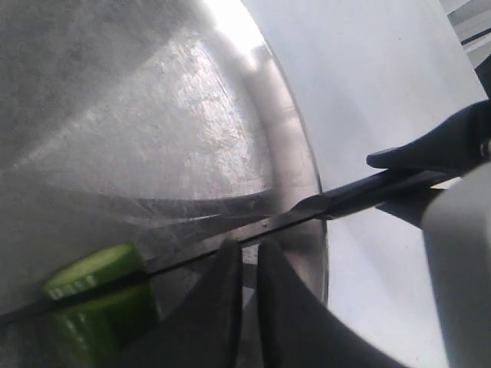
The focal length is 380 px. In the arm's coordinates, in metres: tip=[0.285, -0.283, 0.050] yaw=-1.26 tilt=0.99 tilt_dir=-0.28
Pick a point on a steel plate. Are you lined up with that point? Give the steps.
Steel plate: at (303, 153)
Where the gripper would land if it went straight down: (199, 277)
Error right in the picture ≈ 0.059 m
Error up in the picture ≈ 0.067 m
Picture right, in the arm's axes = (cos(yaw), sin(yaw)) = (cos(-1.26), sin(-1.26)) = (0.306, -0.952)
Picture up, in the arm's axes = (-sin(yaw), cos(yaw)) = (0.952, 0.306)
Move = error right × picture right + error up × picture up = 0.059 × (0.306, -0.952) + 0.067 × (0.952, 0.306) = (0.082, -0.036) m
New position = tip + move = (0.285, -0.283) + (0.082, -0.036) = (0.367, -0.319) m
Length of the move = √(0.082² + (-0.036)²) = 0.090 m
Lined up (within 0.02 m)? 0.090 ≥ 0.02, so no
